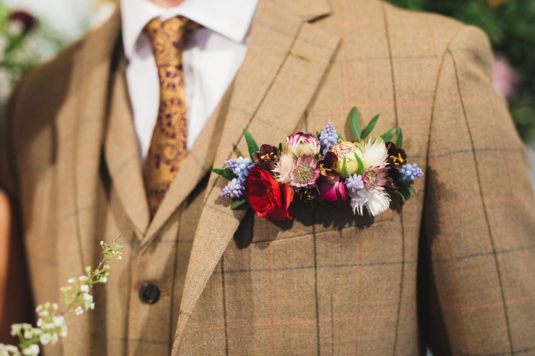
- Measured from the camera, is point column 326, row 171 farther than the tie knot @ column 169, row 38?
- no
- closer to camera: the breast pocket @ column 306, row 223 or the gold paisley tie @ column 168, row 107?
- the breast pocket
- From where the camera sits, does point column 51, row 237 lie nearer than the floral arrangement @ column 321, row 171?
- no
